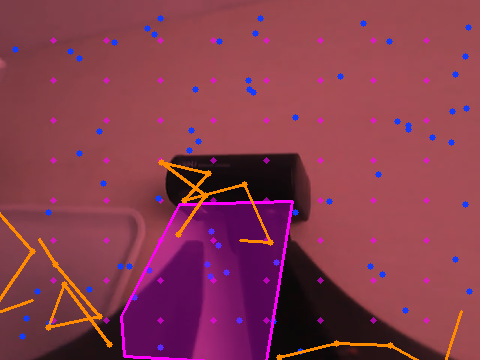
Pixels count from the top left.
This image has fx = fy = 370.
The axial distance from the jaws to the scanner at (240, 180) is 12.8cm.
